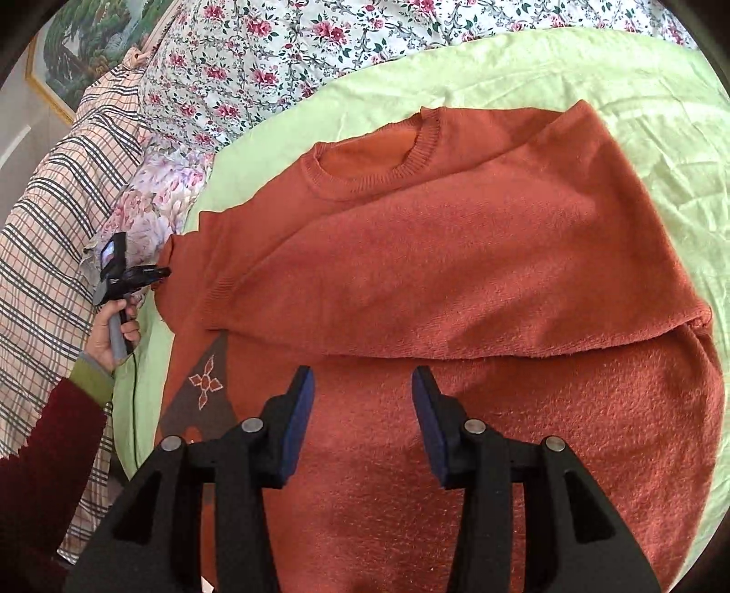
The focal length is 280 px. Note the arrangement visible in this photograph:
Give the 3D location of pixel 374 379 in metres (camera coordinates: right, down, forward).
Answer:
(0.006, 0.042, 0.152)

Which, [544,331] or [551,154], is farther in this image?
[551,154]

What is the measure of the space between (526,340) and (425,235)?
92mm

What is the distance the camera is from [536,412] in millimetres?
99

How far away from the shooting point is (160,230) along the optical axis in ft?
1.727

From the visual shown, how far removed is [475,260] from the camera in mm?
144

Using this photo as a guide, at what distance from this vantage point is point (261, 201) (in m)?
0.323

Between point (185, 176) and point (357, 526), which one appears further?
point (185, 176)

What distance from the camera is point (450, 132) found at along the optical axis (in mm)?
211

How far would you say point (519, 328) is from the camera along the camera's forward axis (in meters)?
0.115

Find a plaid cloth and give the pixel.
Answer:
(46, 256)

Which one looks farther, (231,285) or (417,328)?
(231,285)

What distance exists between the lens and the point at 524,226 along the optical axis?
0.454 feet

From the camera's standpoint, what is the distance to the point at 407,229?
182 mm

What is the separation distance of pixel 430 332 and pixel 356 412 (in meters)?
0.059

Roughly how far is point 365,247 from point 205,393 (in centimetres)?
19.6

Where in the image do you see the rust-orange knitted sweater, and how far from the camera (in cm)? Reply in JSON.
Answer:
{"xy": [456, 256], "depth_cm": 15.2}

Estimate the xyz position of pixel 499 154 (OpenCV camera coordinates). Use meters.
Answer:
(0.109, -0.119, 0.183)

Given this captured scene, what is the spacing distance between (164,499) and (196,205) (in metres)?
0.631
